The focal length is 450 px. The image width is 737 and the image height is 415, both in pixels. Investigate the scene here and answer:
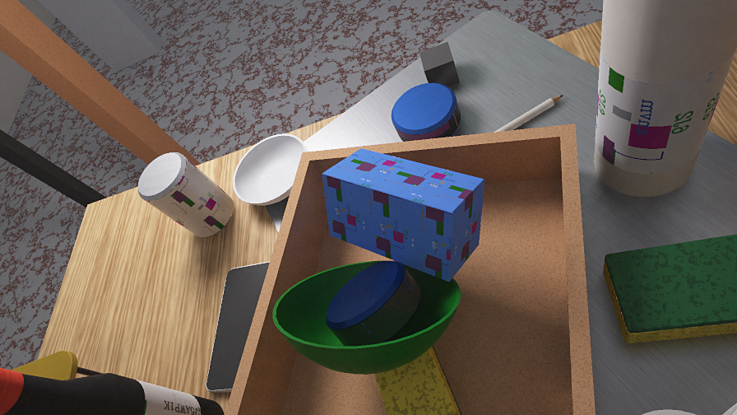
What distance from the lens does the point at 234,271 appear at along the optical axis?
22.71 inches

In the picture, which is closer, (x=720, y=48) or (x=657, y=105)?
(x=720, y=48)

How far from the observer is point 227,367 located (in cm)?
50.7

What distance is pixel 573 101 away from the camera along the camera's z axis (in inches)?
20.78

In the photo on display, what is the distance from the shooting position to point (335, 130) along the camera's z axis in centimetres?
65.3

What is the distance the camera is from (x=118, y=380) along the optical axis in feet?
1.26

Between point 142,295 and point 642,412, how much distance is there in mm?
599

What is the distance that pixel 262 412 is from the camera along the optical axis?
0.43m

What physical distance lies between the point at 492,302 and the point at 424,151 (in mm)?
169

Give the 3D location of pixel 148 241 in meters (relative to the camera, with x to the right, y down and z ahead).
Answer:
(-0.334, 0.052, 0.681)

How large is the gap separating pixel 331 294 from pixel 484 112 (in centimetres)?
30.1

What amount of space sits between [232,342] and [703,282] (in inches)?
18.32

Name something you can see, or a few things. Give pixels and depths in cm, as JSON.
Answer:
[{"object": "box", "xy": [405, 211], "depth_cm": 37.3}, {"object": "can", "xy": [426, 113], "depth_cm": 55.6}, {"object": "cube", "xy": [439, 65], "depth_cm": 58.4}, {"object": "bowl", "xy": [268, 170], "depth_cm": 65.6}]

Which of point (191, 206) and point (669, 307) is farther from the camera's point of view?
point (191, 206)

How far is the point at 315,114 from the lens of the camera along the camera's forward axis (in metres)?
1.76

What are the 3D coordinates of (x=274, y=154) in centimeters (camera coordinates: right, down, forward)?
(-13.8, -7.8, 65.8)

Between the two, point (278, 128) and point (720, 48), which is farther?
point (278, 128)

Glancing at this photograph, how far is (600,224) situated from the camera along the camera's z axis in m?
0.44
